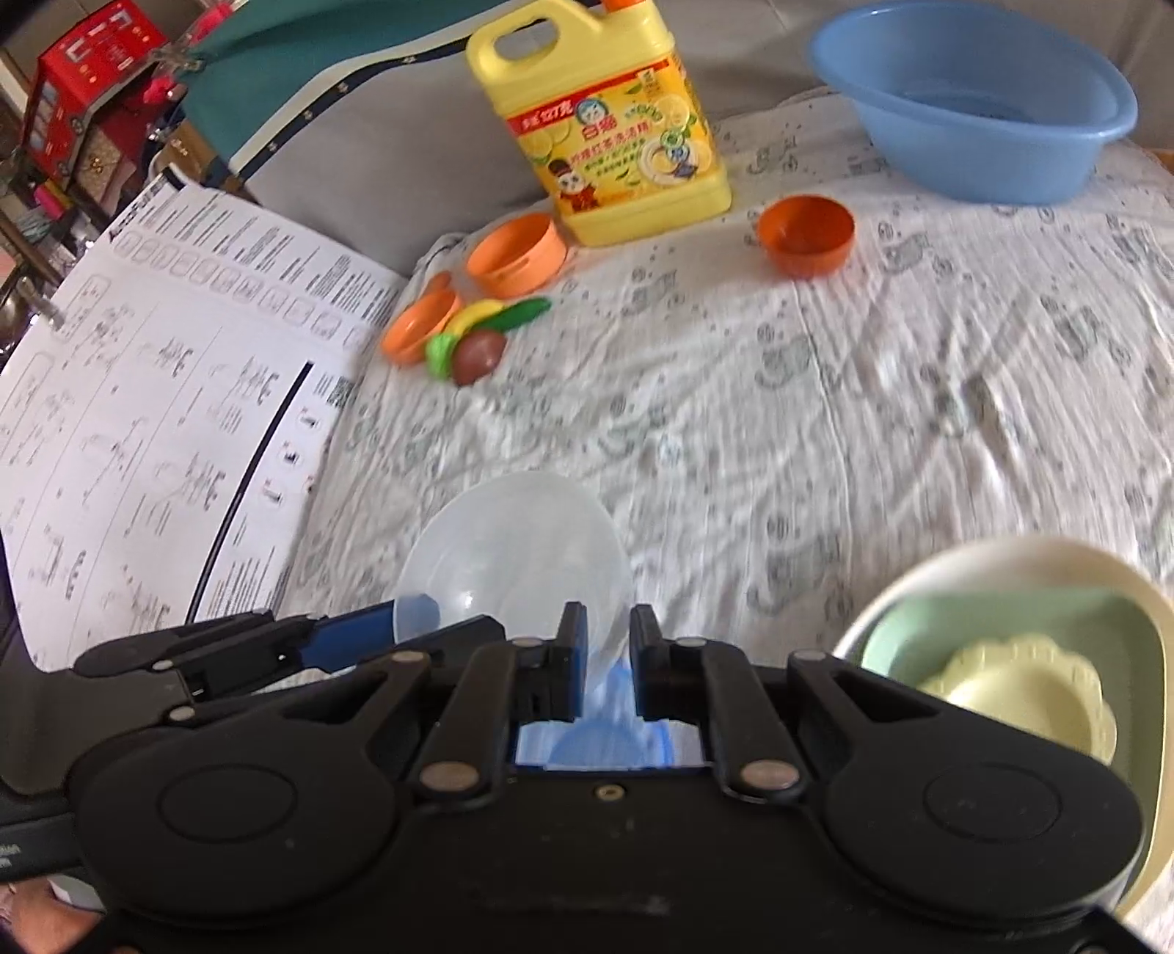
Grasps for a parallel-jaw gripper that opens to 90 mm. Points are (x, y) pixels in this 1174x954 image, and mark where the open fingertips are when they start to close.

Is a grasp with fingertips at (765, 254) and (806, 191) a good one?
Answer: No

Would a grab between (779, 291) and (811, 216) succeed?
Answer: Yes

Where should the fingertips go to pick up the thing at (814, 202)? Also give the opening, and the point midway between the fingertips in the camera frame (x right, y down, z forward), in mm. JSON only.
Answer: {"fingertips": [[752, 265], [873, 244]], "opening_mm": 88, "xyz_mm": [139, -156, 331]}

